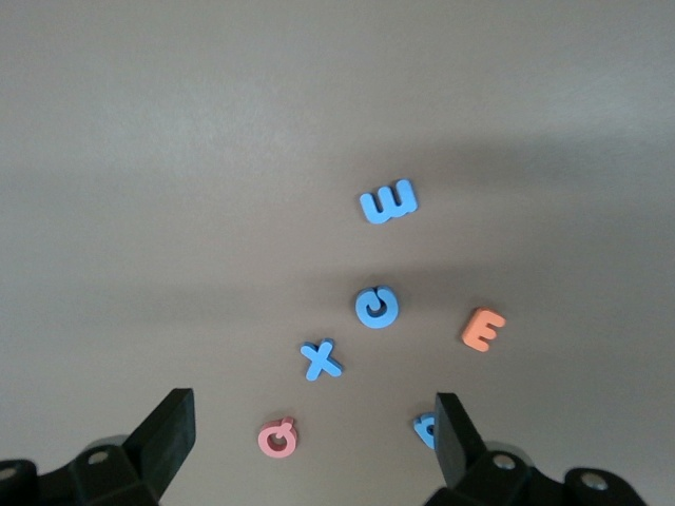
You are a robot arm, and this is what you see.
Question: If the image were flipped top-to-bottom, would the blue cross-shaped letter at pixel x=317, y=353 lie to the left or right of the orange letter at pixel x=483, y=316?
A. right B. left
Answer: B.

Question: Quick one: tapping the orange letter at pixel x=483, y=316 to move it nearer the blue cross-shaped letter at pixel x=317, y=353. left or right side, as seen in the image?
A. right B. left
Answer: A.

